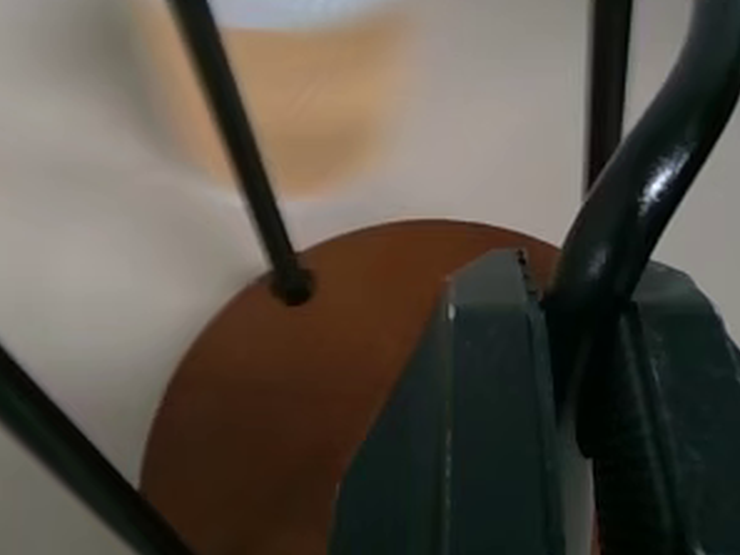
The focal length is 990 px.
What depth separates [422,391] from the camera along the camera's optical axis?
0.237 feet

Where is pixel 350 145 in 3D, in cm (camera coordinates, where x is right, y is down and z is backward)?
(-0.5, -3.3, -24.5)

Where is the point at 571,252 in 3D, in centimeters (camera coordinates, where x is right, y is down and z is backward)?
(1.6, -0.2, -7.7)

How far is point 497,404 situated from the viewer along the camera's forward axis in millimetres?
68

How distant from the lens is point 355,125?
0.783 ft

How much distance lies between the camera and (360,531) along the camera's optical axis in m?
0.066

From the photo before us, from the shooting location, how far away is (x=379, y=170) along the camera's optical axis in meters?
0.268

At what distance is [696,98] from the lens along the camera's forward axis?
73 mm

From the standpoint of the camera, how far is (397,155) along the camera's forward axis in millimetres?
271

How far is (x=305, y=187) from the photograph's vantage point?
0.831 feet

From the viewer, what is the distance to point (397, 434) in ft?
0.230

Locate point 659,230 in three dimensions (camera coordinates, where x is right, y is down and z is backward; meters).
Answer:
(0.023, -0.004, -0.075)
